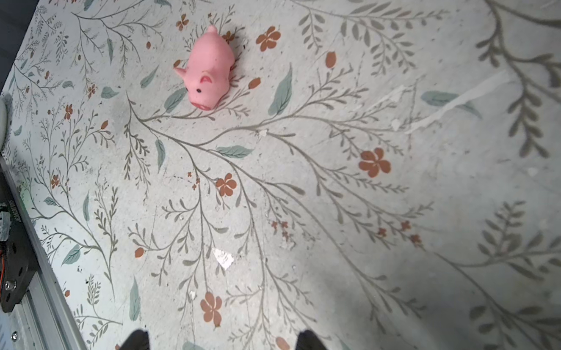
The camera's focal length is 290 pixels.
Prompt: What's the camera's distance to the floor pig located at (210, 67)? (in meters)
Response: It's 0.182 meters away.

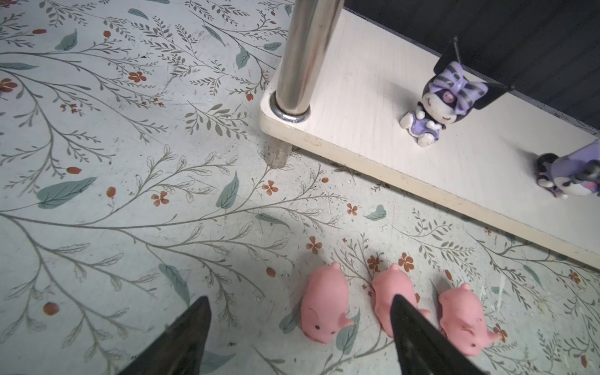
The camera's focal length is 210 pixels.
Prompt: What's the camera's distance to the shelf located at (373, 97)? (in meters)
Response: It's 0.190 meters away.

